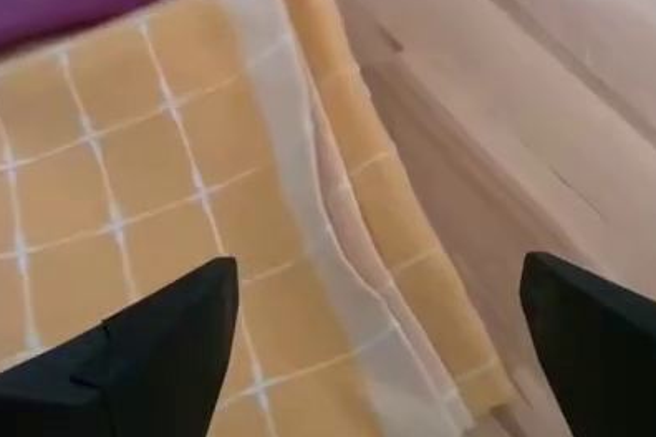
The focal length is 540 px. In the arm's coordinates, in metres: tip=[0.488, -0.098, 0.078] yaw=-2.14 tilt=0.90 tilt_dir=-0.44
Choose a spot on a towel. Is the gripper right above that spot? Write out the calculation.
Towel: at (375, 363)
Spot straight below the gripper: (406, 361)
Error right in the picture ~ -0.010 m
Error up in the picture ~ 0.001 m
Picture right, in the arm's axes = (cos(yaw), sin(yaw)) = (cos(-2.14), sin(-2.14)) = (-0.539, -0.842)
Picture up, in the arm's axes = (-sin(yaw), cos(yaw)) = (0.842, -0.539)
Move = error right * picture right + error up * picture up = -0.010 * (-0.539, -0.842) + 0.001 * (0.842, -0.539) = (0.006, 0.008) m
Target = tip + move = (0.488, -0.098) + (0.006, 0.008) = (0.494, -0.090) m
Distance to move = sqrt(0.006**2 + 0.008**2) = 0.010 m
Lined up (within 0.02 m)? 0.010 < 0.02, so yes
